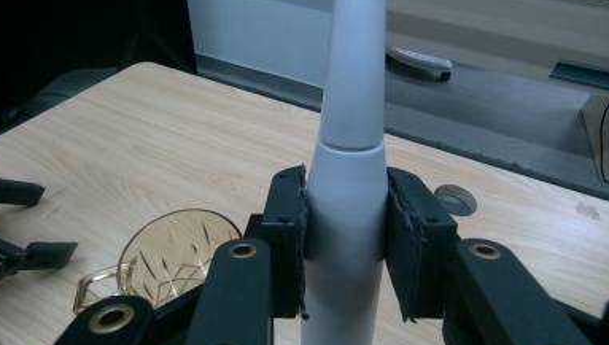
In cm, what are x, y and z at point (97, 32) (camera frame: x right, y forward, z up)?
(-90.3, 152.5, 61.3)

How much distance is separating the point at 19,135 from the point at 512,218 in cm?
61.2

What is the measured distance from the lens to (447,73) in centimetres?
180.5

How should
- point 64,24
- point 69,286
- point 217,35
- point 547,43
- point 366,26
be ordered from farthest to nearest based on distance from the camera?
point 217,35
point 64,24
point 547,43
point 69,286
point 366,26

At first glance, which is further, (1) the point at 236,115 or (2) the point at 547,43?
(2) the point at 547,43

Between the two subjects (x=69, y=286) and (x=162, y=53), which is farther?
(x=162, y=53)

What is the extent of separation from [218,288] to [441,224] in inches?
1.81

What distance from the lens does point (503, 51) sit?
1206 millimetres

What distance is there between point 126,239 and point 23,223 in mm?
109

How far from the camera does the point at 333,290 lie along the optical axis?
3.74 inches

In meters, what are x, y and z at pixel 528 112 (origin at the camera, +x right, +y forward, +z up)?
(1.097, 1.653, 0.296)

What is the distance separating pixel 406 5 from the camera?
1.245 meters

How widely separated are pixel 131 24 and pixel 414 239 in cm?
161.7

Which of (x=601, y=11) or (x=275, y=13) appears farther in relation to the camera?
(x=275, y=13)

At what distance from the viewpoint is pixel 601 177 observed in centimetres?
133.8

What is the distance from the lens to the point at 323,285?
0.313 feet

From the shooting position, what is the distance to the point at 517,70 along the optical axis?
1.221 meters

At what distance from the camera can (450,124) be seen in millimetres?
1547

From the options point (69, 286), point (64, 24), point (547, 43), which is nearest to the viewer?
point (69, 286)

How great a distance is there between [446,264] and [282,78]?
1.690 m

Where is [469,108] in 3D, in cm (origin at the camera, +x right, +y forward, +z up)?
(80.4, 165.3, 30.9)

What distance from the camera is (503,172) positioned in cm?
43.8

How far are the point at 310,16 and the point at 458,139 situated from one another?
31.94 inches
